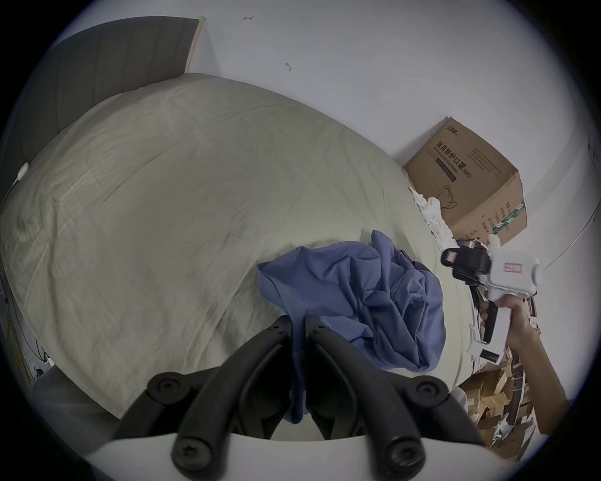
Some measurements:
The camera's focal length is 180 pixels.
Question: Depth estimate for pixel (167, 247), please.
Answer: About 169 millimetres.

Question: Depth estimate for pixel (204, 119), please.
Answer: About 329 millimetres.

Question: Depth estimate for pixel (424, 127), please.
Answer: About 764 millimetres.

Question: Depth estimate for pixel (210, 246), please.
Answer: About 196 millimetres.

